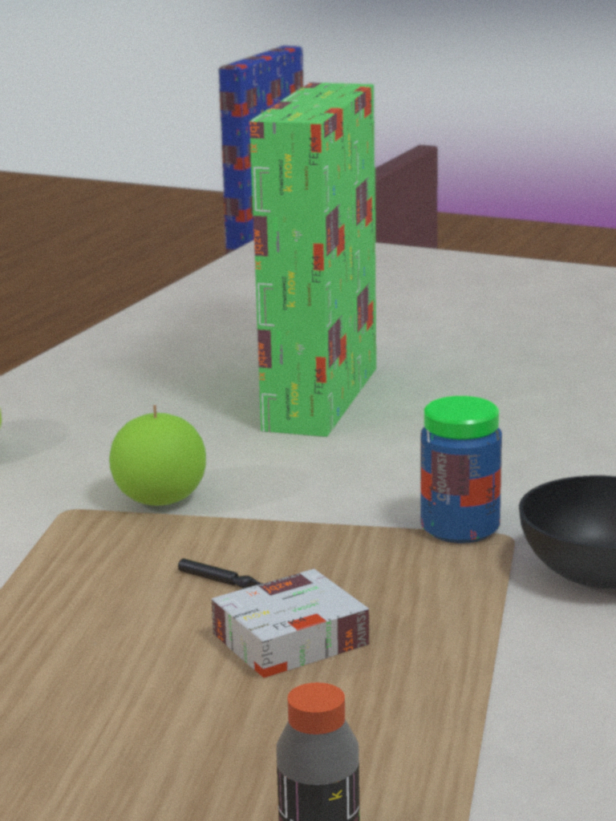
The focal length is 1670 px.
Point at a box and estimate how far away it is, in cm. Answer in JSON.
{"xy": [289, 622], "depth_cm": 108.6}
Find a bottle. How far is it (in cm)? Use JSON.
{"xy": [318, 758], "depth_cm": 85.9}
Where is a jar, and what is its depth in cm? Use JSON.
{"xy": [460, 469], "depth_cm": 122.7}
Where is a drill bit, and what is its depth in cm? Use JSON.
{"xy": [216, 573], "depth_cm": 120.0}
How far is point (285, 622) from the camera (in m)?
1.087
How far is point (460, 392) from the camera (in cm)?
156.0
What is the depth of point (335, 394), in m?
1.478
